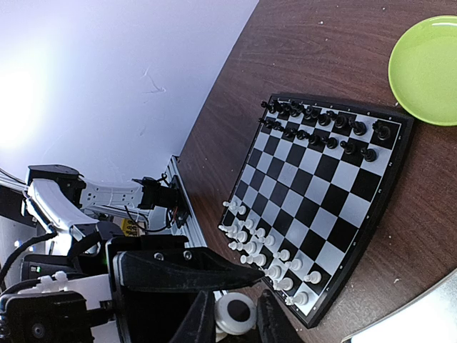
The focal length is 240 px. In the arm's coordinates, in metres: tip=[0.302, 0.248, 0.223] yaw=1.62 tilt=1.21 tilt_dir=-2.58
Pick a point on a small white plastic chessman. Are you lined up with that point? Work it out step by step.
Small white plastic chessman: pixel (315, 278)
Going straight down, the gripper lands at: (392, 280)
Gap right in the picture ~ -0.089 m
Gap up in the picture ~ 0.020 m
Picture right, in the arm's axes = (cos(yaw), sin(yaw)) = (cos(1.62), sin(1.62)) = (-0.049, 0.999)
Picture up, in the arm's axes = (-sin(yaw), cos(yaw)) = (-0.999, -0.049)
Move = gap right * picture right + gap up * picture up = -0.089 * (-0.049, 0.999) + 0.020 * (-0.999, -0.049) = (-0.016, -0.090) m
Target = tip + move = (0.302, 0.248) + (-0.016, -0.090) = (0.286, 0.158) m
Length of the move = sqrt((-0.016)**2 + (-0.090)**2) = 0.091 m
Lined up (within 0.02 m)? 0.091 >= 0.02, so no
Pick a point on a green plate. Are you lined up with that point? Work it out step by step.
Green plate: pixel (423, 63)
Going straight down, the gripper lands at: (392, 280)
Gap right in the picture ~ 0.132 m
Gap up in the picture ~ 0.216 m
Picture right, in the arm's axes = (cos(yaw), sin(yaw)) = (cos(1.62), sin(1.62)) = (-0.049, 0.999)
Picture up, in the arm's axes = (-sin(yaw), cos(yaw)) = (-0.999, -0.049)
Move = gap right * picture right + gap up * picture up = 0.132 * (-0.049, 0.999) + 0.216 * (-0.999, -0.049) = (-0.222, 0.121) m
Target = tip + move = (0.302, 0.248) + (-0.222, 0.121) = (0.080, 0.369) m
Length of the move = sqrt((-0.222)**2 + 0.121**2) = 0.253 m
Lined up (within 0.02 m)? 0.253 >= 0.02, so no
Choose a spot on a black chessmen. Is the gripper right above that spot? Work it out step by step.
Black chessmen: pixel (368, 153)
Going straight down, the gripper lands at: (392, 280)
Gap right in the picture ~ 0.018 m, ignoring height (the point only appears left of the landing spot because of the viewpoint)
Gap up in the picture ~ 0.136 m
Picture right, in the arm's axes = (cos(yaw), sin(yaw)) = (cos(1.62), sin(1.62)) = (-0.049, 0.999)
Picture up, in the arm's axes = (-sin(yaw), cos(yaw)) = (-0.999, -0.049)
Move = gap right * picture right + gap up * picture up = 0.018 * (-0.049, 0.999) + 0.136 * (-0.999, -0.049) = (-0.137, 0.011) m
Target = tip + move = (0.302, 0.248) + (-0.137, 0.011) = (0.165, 0.259) m
Length of the move = sqrt((-0.137)**2 + 0.011**2) = 0.137 m
Lined up (within 0.02 m)? 0.137 >= 0.02, so no
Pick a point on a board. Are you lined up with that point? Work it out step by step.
Board: pixel (318, 198)
Going straight down, the gripper lands at: (392, 280)
Gap right in the picture ~ -0.069 m
Gap up in the picture ~ 0.121 m
Picture right, in the arm's axes = (cos(yaw), sin(yaw)) = (cos(1.62), sin(1.62)) = (-0.049, 0.999)
Picture up, in the arm's axes = (-sin(yaw), cos(yaw)) = (-0.999, -0.049)
Move = gap right * picture right + gap up * picture up = -0.069 * (-0.049, 0.999) + 0.121 * (-0.999, -0.049) = (-0.117, -0.075) m
Target = tip + move = (0.302, 0.248) + (-0.117, -0.075) = (0.185, 0.173) m
Length of the move = sqrt((-0.117)**2 + (-0.075)**2) = 0.139 m
Lined up (within 0.02 m)? 0.139 >= 0.02, so no
